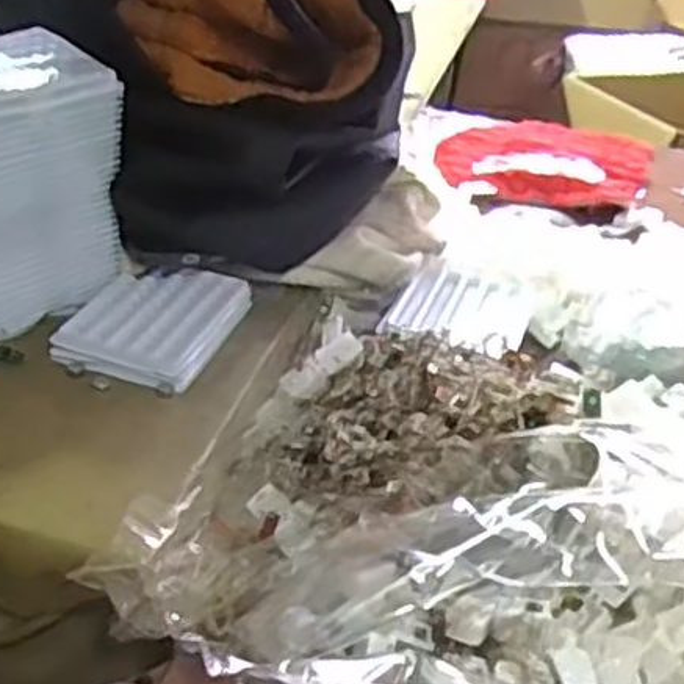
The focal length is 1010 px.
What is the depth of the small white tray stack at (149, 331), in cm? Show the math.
Endpoints: (51, 335), (231, 334)
Actual size ~ 11.9 cm
Apparent size = sqrt((231 - 51)**2 + (335 - 334)**2) = 180 px
Depth = focal length * actual size / apparent size = 1010 * 11.9 / 180 = 66.8 cm
